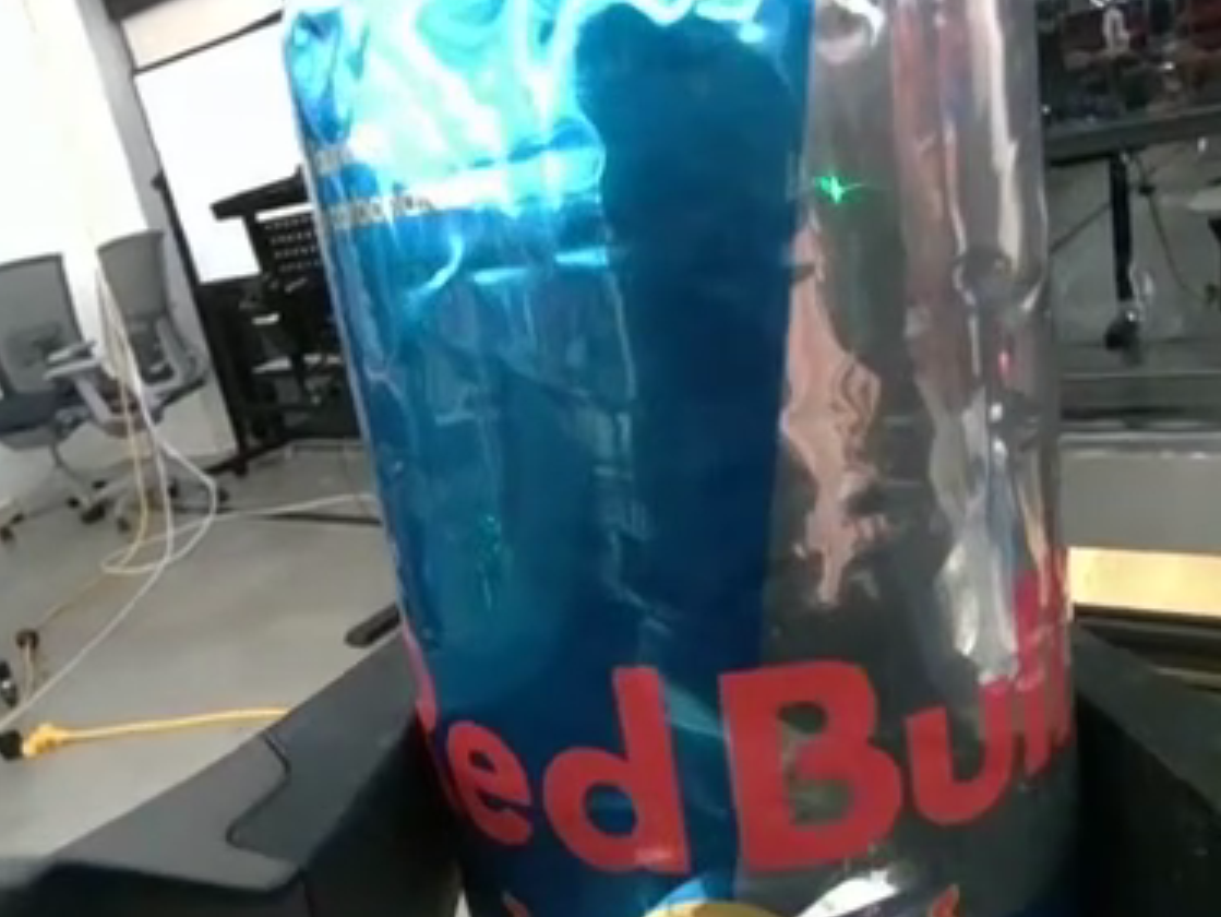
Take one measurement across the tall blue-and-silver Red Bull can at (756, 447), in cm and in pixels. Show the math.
True size ≈ 4.5 cm
Endpoints: (374, 472), (1057, 429)
Size in the image = √((1057 - 374)² + (472 - 429)²) = 684 px
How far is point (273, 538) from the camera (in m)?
3.70
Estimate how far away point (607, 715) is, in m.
0.07
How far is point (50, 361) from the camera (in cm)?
402.6
